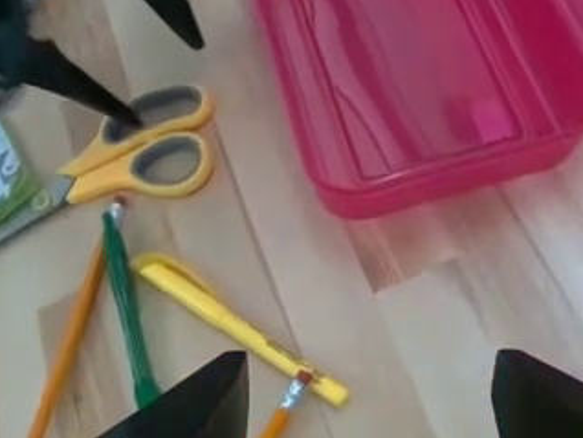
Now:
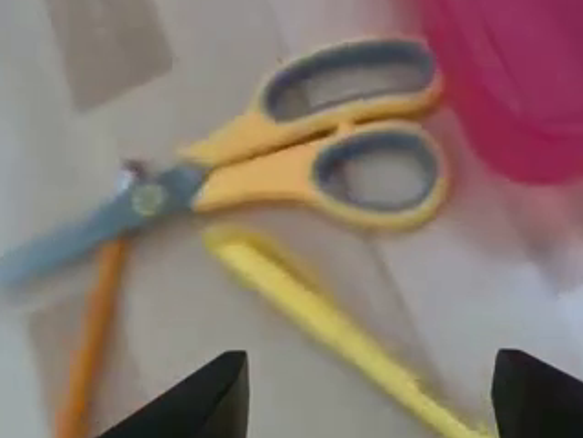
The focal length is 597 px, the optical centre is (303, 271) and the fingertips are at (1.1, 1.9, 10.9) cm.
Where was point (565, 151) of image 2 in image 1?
[381, 197]
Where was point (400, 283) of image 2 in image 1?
[277, 284]
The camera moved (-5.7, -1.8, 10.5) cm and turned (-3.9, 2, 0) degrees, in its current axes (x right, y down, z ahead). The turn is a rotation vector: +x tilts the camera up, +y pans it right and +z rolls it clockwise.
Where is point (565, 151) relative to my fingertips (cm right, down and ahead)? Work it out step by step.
Match in image 1: (381, 197)
Lens distortion: small
Without the rotation = (381, 197) rotated by (3.9, -2, 0) degrees = (361, 156)
Disparity in x = 361 − 565 = -204 px
Pixels from centre = 361 − 303 = 58 px
Depth = (focal length × move right − pixels from centre × move ahead) / disparity = (597 × (-5.7) − 58 × 10.5) / (-204) = (-3402.9 − 609) / (-204) = -4011.9 / (-204) = 19.7 cm
Right of the camera = (x − centre x) × depth / focal length = (565 − 303) × 19.7 / 597 = 8.6 cm
Down from the camera = (y − centre y) × depth / focal length = (151 − 271) × 19.7 / 597 = -4.0 cm
Offset = (right, down, depth) − fingertips = (8.6, -4.0, 19.7) − (1.1, 1.9, 10.9) = (7.5, -5.9, 8.8) cm
Would closing now pinch that exact spot? no
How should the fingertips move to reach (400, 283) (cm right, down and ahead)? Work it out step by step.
Match in image 1: (277, 284)
Lens distortion: small
Without the rotation = (277, 284) rotated by (3.9, -2, 0) degrees = (256, 243)
Disparity in x = 256 − 400 = -144 px
Pixels from centre = 256 − 303 = -47 px
Depth = (focal length × move right − pixels from centre × move ahead) / disparity = (597 × (-5.7) − (-47) × 10.5) / (-144) = (-3402.9 − (-493.5)) / (-144) = -2909.4 / (-144) = 20.2 cm
Right of the camera = (x − centre x) × depth / focal length = (400 − 303) × 20.2 / 597 = 3.3 cm
Down from the camera = (y − centre y) × depth / focal length = (283 − 271) × 20.2 / 597 = 0.4 cm
Offset = (right, down, depth) − fingertips = (3.3, 0.4, 20.2) − (1.1, 1.9, 10.9) = (2.2, -1.5, 9.3) cm
Would closing now pinch that exact spot? no
